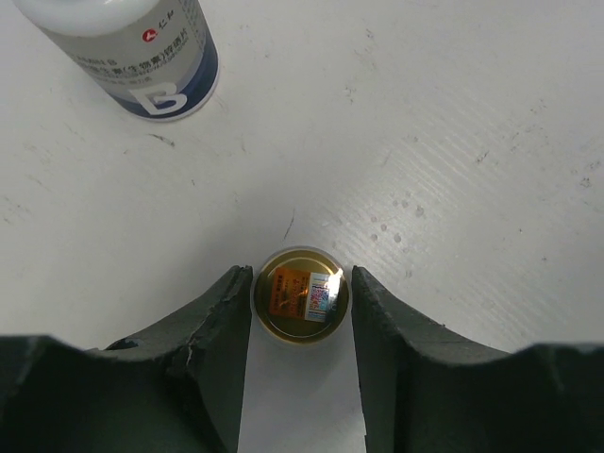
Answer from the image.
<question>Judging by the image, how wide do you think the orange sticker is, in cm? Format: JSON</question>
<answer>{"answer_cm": 1.3}</answer>
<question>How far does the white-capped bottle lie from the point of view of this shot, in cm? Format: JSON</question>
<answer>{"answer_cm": 11.5}</answer>
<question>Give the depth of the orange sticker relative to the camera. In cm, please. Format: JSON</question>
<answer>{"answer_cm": 13.4}</answer>
